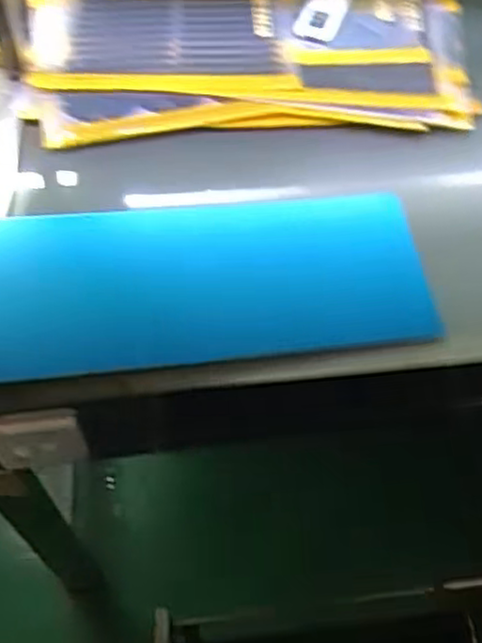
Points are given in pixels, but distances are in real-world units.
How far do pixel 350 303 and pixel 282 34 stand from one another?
431 millimetres

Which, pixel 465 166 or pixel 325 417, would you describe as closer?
pixel 325 417

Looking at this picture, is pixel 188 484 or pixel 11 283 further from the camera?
pixel 188 484

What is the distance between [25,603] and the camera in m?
1.316

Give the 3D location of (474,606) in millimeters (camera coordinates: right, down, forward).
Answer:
(376, 453, 1122)

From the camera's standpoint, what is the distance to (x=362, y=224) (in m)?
0.769

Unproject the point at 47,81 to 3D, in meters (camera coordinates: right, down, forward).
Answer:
(-0.251, -0.313, 0.877)

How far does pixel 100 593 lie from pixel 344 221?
2.952 ft

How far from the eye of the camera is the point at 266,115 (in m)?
0.887

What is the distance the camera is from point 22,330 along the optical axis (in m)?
0.855

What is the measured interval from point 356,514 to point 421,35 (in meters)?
0.938

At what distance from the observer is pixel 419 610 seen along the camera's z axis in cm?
112.9

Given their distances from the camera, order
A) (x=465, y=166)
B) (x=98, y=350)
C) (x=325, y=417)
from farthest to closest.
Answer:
1. (x=465, y=166)
2. (x=98, y=350)
3. (x=325, y=417)

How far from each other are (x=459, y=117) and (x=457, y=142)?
0.216 meters

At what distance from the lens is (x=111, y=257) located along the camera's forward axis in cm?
82.1

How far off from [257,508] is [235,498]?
2.01 inches

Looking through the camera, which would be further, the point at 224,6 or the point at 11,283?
the point at 224,6

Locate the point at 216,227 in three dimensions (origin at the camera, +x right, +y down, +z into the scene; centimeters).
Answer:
(-2.8, -11.1, 79.6)

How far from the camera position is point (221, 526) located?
1395 mm

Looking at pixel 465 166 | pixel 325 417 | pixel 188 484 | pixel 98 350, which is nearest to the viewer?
pixel 325 417

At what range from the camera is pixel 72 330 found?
86.7 centimetres

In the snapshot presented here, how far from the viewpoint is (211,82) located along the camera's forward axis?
895 mm

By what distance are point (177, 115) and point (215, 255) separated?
201 millimetres
